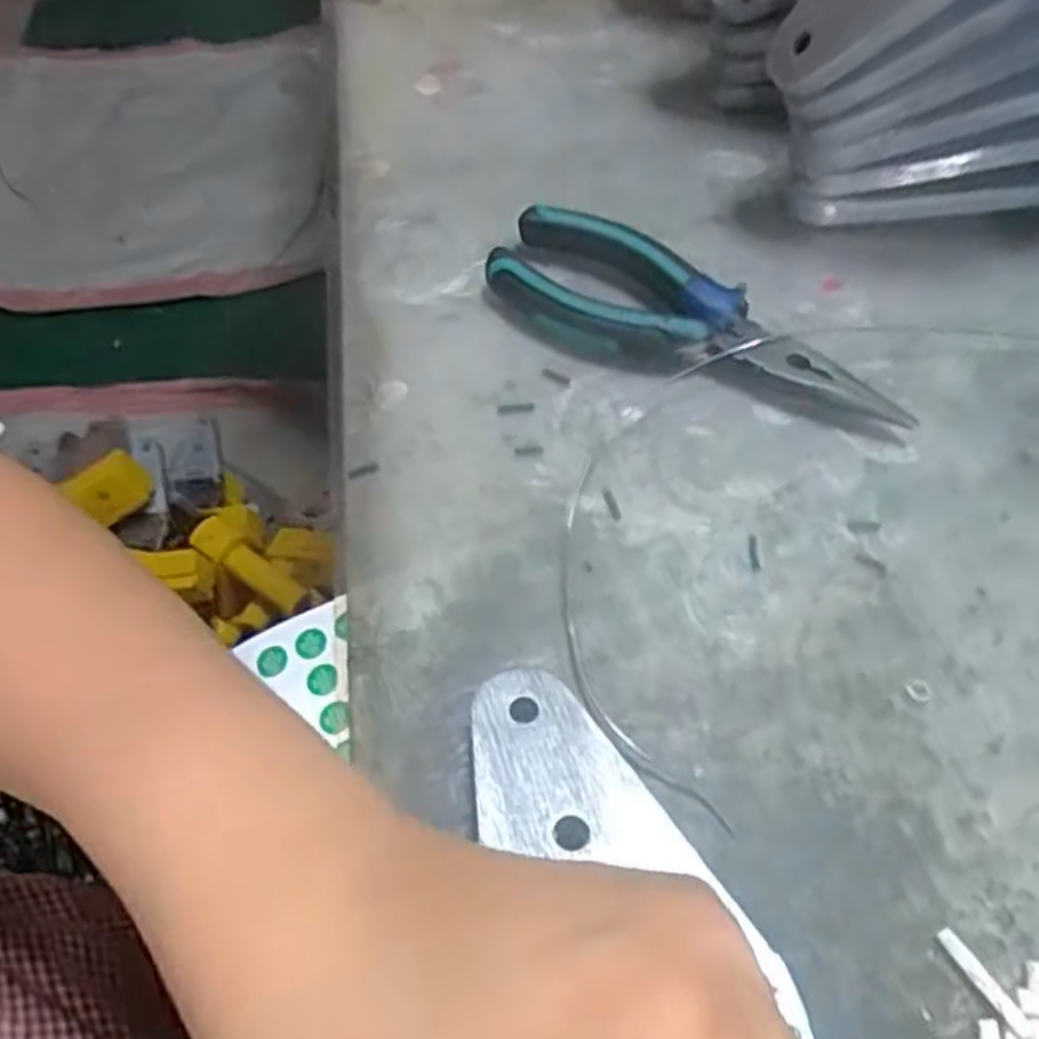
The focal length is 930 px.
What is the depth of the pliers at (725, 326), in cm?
33.8
